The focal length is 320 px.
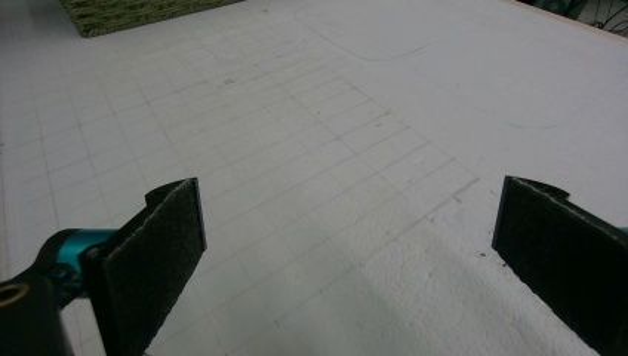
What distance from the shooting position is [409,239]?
0.167 metres

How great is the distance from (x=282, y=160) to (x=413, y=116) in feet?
0.339

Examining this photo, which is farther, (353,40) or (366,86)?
(353,40)

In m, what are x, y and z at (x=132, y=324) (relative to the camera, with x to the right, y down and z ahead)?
(-0.035, 0.028, 0.062)

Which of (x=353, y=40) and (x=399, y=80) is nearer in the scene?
(x=399, y=80)

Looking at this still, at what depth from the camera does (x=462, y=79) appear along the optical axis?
0.875 ft

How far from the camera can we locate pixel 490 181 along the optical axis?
0.193 meters

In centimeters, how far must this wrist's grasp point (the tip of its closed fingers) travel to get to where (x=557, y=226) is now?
6.1

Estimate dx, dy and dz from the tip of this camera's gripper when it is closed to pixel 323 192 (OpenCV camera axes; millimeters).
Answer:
(-3, 2, 76)

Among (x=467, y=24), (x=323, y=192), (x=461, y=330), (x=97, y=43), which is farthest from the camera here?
(x=467, y=24)

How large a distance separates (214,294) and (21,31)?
37.1 cm

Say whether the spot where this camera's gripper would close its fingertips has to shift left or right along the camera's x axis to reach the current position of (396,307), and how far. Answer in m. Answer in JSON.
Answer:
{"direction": "right", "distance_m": 0.028}

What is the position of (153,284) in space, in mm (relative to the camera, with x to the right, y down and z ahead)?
(-34, 23, 68)

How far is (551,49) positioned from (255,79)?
0.276 metres

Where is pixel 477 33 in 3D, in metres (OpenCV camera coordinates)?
(0.165, -0.145, 0.322)

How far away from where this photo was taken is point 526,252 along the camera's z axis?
82mm

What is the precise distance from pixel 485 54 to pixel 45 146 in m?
0.361

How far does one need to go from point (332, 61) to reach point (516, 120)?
154mm

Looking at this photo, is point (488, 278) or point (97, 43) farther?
point (97, 43)

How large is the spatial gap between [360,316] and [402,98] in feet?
0.557

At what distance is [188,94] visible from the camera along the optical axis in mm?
255

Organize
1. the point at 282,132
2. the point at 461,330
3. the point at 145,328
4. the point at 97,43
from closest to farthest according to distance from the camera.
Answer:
the point at 145,328 → the point at 461,330 → the point at 282,132 → the point at 97,43

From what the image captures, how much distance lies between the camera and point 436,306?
14.4 cm

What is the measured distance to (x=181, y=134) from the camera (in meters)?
0.223

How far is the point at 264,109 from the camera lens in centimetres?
24.1

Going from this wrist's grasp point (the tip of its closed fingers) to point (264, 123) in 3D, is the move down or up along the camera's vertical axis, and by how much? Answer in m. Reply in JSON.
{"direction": "up", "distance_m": 0.045}

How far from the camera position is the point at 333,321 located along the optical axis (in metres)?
0.140
